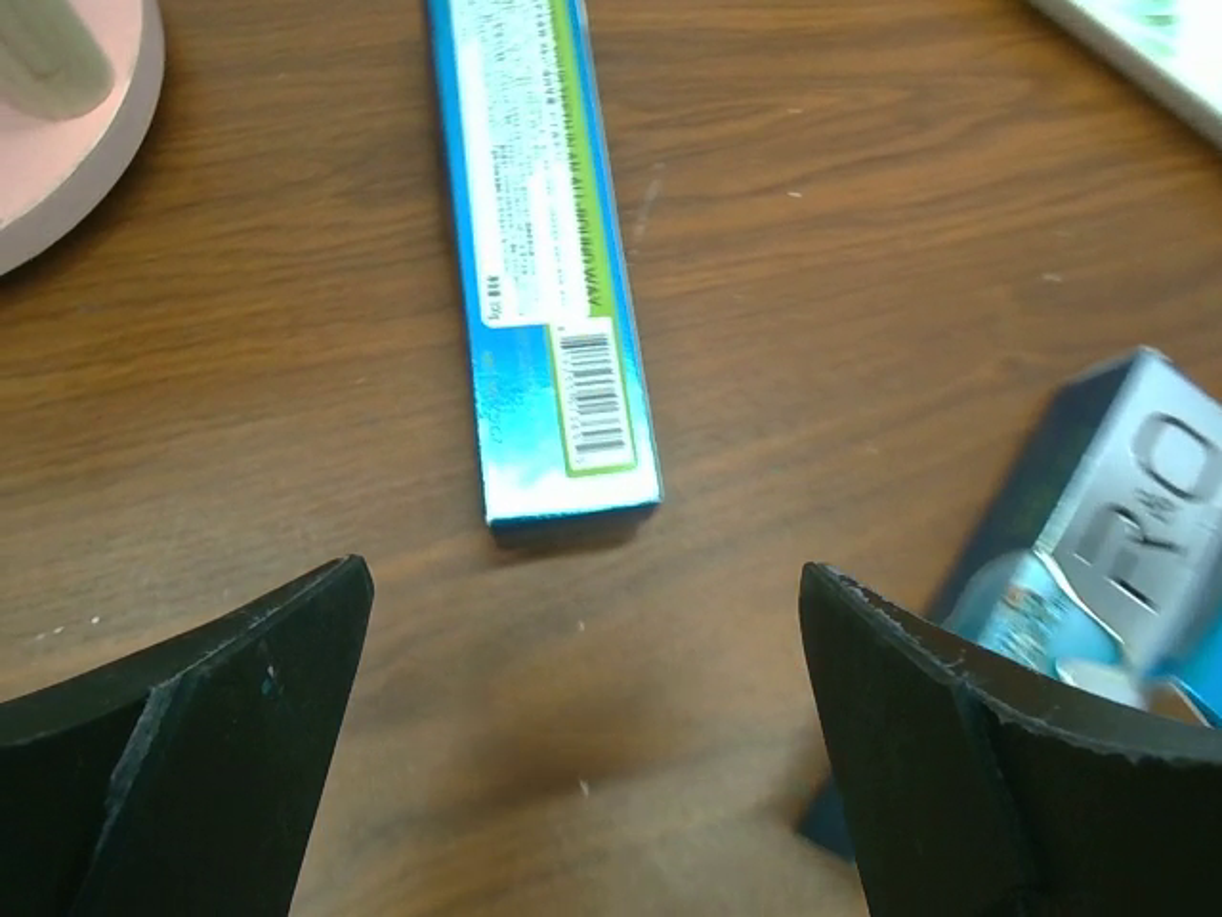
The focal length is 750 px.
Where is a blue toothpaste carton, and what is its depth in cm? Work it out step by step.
Location: (558, 377)
Edges: (461, 267), (620, 249)
Apparent size = sqrt((620 - 461)^2 + (267 - 249)^2) = 160 px
Actual size: about 4.6 cm
Distance = focal length * actual size / apparent size = 750 * 4.6 / 160 = 21.6 cm
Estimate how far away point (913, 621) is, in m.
0.113
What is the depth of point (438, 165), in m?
0.260
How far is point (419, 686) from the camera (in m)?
0.217
